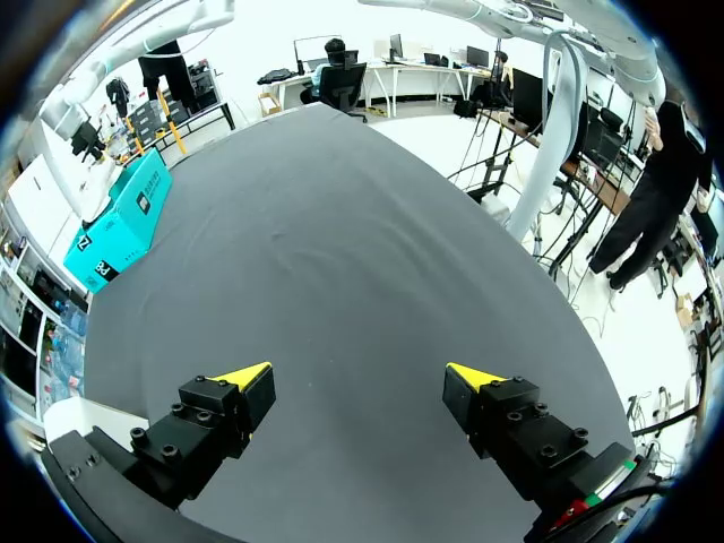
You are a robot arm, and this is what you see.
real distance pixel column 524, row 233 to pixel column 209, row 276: 98.4 centimeters
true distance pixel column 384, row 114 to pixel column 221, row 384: 341.1 centimeters
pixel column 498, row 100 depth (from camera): 255.7 centimeters
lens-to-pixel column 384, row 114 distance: 264.5 centimeters
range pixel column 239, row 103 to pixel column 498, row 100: 384.1 centimeters
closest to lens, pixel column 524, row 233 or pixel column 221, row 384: Pixel column 221, row 384
